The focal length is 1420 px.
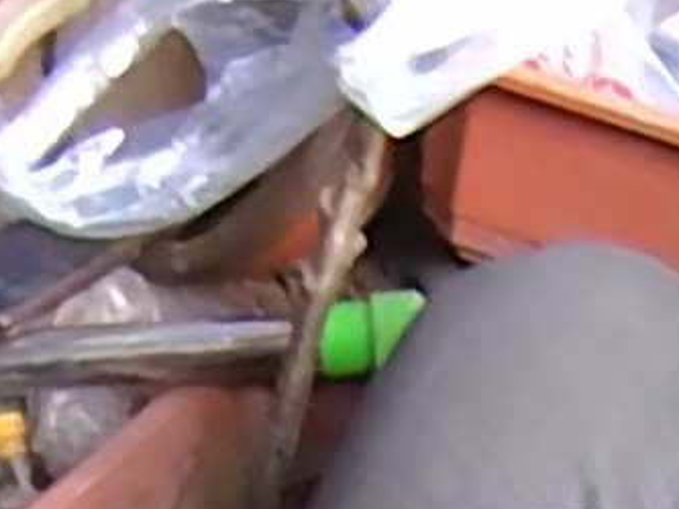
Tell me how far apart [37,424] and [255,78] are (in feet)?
0.64

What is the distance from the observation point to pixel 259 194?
2.056 ft

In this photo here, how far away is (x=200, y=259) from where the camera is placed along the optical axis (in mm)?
653

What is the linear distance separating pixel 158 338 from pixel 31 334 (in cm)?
5.4

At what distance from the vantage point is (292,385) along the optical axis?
55.5cm

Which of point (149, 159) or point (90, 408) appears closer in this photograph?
point (149, 159)

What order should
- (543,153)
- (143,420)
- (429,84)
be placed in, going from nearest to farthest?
1. (429,84)
2. (543,153)
3. (143,420)

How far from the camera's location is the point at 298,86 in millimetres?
570

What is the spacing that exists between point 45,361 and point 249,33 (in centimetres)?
16.6

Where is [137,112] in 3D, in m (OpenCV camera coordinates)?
(-0.085, -0.060, 0.616)

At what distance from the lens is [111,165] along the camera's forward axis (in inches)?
23.14

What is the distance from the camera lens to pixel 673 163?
1.803 ft

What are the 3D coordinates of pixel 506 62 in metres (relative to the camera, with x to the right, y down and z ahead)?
(0.062, -0.071, 0.519)

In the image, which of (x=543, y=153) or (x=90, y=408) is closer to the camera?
(x=543, y=153)

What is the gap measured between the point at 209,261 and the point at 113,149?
0.284ft

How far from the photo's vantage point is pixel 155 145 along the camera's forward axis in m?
0.59

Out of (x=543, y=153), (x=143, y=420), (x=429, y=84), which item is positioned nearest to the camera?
(x=429, y=84)

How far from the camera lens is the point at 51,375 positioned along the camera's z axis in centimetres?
63.3

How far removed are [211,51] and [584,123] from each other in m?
0.17

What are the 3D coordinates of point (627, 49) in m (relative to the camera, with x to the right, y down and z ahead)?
(0.121, -0.087, 0.588)

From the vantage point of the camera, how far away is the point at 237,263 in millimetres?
643

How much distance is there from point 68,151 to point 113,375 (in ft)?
0.36
